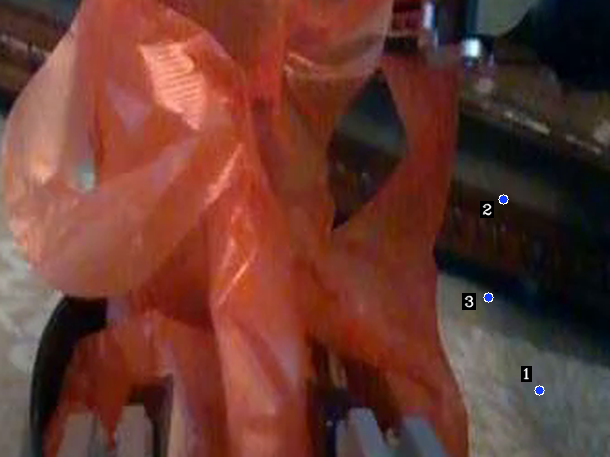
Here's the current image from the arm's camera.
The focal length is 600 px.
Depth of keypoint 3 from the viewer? About 1090 mm
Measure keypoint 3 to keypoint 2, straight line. About 172 mm
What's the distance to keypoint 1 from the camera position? About 973 mm
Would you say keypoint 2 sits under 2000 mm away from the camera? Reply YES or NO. YES
